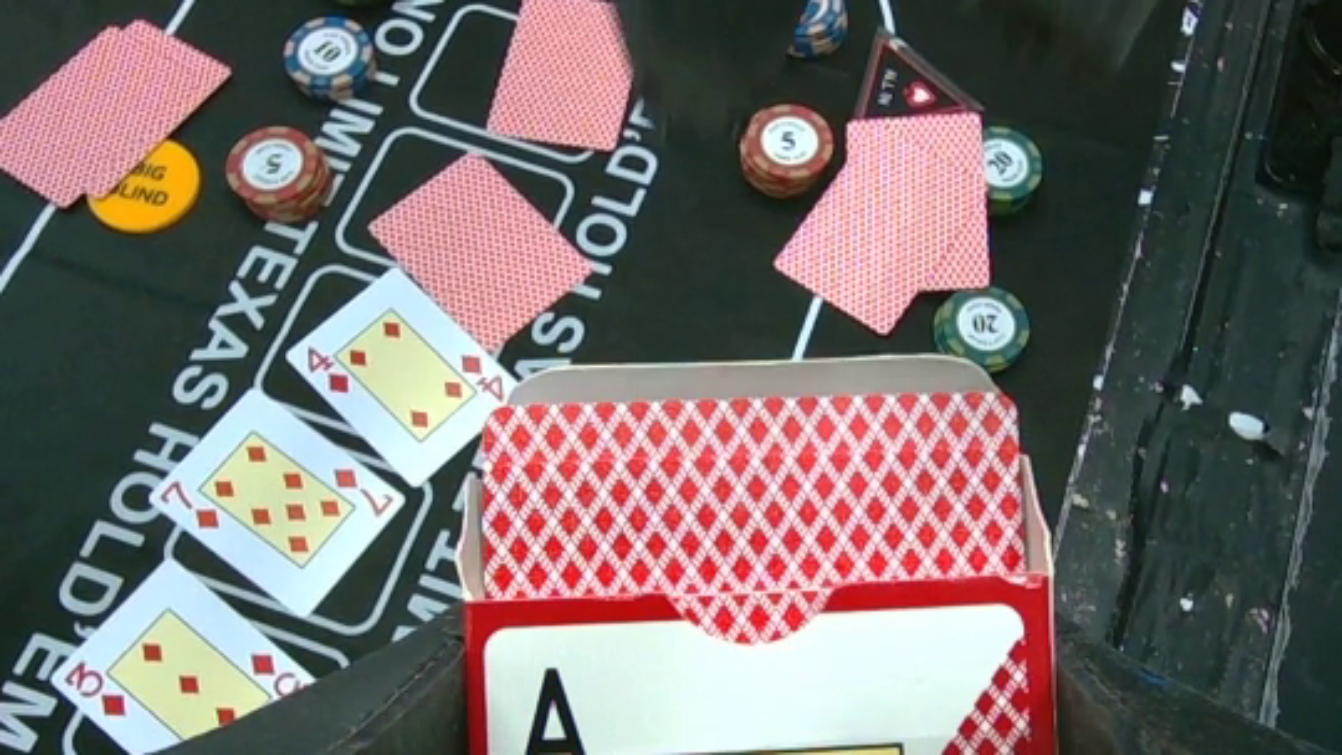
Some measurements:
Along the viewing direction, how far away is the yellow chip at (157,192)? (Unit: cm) roughly 44.0 cm
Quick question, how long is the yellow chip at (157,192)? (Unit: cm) roughly 4.6 cm
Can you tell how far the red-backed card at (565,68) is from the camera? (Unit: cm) roughly 47.7 cm
